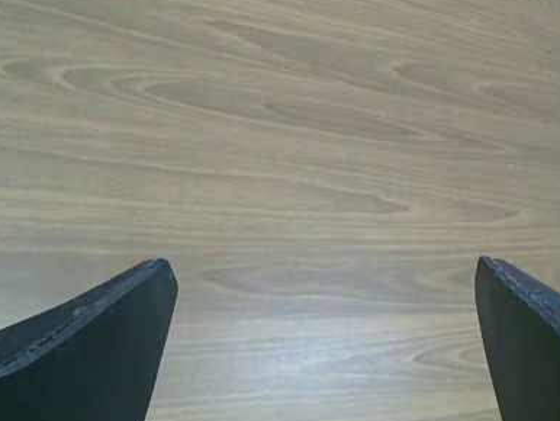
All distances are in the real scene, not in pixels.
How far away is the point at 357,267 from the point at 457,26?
0.333 m

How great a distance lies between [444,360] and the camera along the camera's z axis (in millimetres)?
447

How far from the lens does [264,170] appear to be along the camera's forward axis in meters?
0.452

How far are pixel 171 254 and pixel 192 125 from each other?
4.14 inches

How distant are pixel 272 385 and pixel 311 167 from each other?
177mm

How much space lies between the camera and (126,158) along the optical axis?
413 mm

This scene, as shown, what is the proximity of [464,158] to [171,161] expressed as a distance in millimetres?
285

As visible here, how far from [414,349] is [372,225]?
0.105 meters

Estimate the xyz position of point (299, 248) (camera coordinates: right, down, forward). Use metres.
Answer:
(0.016, 0.029, 0.437)

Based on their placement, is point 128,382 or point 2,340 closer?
point 2,340

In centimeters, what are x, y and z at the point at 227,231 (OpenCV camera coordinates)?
(-3.7, 1.5, 42.0)

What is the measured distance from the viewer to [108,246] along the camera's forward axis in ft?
1.264

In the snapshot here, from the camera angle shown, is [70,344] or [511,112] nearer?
[70,344]

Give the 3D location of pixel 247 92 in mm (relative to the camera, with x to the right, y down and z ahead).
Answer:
(-26, -98, 475)

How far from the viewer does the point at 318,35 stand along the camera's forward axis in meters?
0.529

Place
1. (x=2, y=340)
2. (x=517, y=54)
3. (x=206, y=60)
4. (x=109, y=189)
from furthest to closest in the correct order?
(x=517, y=54) > (x=206, y=60) > (x=109, y=189) > (x=2, y=340)

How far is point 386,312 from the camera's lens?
1.454 feet

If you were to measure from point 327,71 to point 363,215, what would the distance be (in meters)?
0.141

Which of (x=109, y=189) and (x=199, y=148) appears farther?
(x=199, y=148)

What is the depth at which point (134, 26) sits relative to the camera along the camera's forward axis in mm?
458

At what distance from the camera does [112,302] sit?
0.116 meters

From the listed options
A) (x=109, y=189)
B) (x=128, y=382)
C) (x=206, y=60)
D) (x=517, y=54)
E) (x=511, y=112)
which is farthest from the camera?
(x=517, y=54)

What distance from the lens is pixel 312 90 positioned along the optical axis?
0.501 metres
